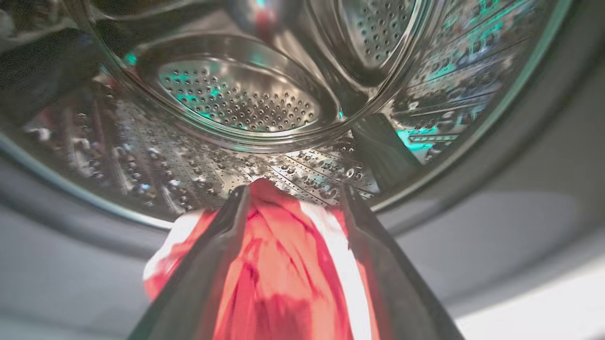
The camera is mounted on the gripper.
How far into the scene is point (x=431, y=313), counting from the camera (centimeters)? 5.5 cm
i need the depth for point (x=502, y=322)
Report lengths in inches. 6.2 in
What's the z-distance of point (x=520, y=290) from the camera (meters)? 0.143 m
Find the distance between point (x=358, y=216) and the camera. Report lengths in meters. 0.086 m
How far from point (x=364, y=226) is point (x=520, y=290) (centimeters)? 14.8 cm
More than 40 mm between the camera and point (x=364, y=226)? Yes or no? yes
